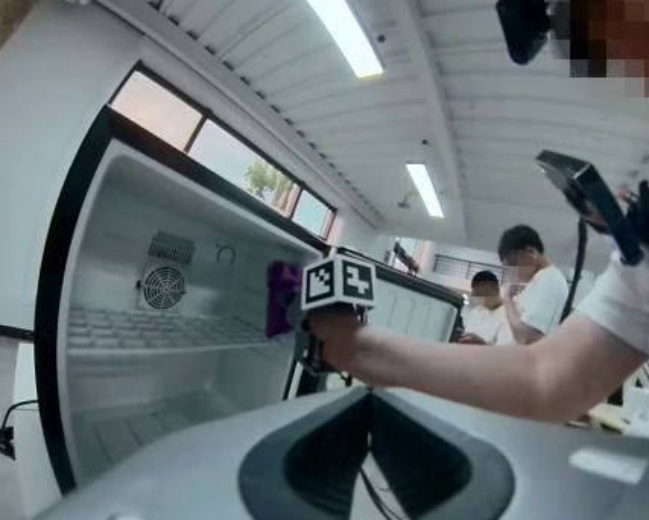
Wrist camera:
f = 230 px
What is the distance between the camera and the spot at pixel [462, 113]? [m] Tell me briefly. About 1.44 meters from the camera.
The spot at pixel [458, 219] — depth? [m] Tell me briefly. About 2.97 meters from the camera.
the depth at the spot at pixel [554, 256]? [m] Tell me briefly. Estimated at 2.65 meters.
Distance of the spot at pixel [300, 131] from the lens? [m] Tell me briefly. About 2.50 meters.
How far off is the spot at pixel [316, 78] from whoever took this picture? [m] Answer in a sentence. The spot at pixel [316, 78] sits about 1.68 meters away.
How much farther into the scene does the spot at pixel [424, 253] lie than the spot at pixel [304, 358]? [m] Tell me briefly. Around 3.51 meters deeper.
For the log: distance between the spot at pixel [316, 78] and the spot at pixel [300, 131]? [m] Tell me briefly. Close to 0.84 meters.
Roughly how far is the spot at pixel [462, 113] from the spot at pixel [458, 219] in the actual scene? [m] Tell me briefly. Estimated: 1.86 meters.
